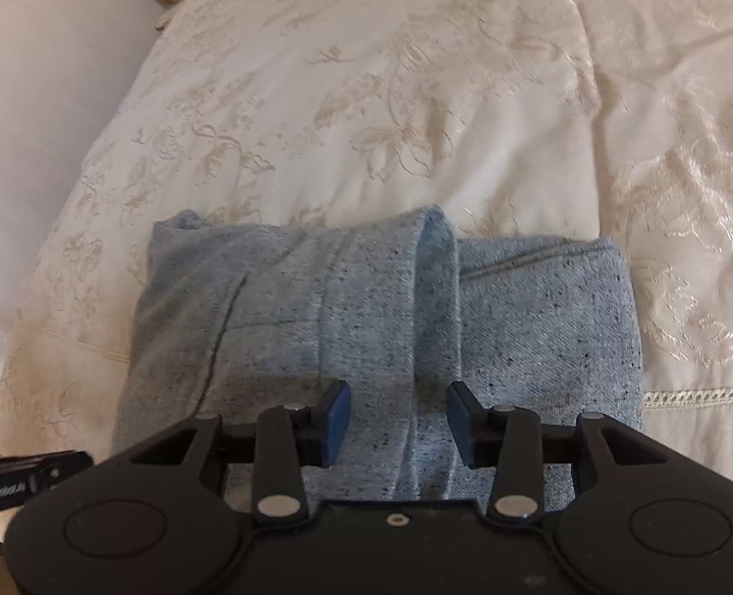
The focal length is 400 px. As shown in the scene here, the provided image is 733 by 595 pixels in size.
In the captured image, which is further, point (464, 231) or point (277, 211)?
point (277, 211)

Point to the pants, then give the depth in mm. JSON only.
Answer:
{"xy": [378, 315], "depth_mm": 158}

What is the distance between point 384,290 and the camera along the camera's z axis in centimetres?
16.1

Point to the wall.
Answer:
(36,98)

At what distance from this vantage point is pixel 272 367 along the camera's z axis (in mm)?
171

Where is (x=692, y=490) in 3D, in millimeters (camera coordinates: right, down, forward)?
(56, 34, 47)

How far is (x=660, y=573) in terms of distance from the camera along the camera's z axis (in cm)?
3.3

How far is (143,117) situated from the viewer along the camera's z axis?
516mm

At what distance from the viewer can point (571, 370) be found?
146mm

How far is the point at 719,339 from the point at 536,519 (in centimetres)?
16.5

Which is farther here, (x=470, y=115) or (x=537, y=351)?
(x=470, y=115)

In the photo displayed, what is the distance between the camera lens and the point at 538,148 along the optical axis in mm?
214

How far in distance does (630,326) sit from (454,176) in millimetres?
137

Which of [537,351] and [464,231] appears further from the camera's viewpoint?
[464,231]

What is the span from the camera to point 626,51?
0.205 m

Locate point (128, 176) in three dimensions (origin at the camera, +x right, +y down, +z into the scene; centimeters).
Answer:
(-31.3, -15.6, 44.4)

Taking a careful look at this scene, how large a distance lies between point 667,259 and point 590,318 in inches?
2.54

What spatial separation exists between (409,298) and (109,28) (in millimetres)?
1993

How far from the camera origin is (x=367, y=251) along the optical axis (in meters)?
0.173
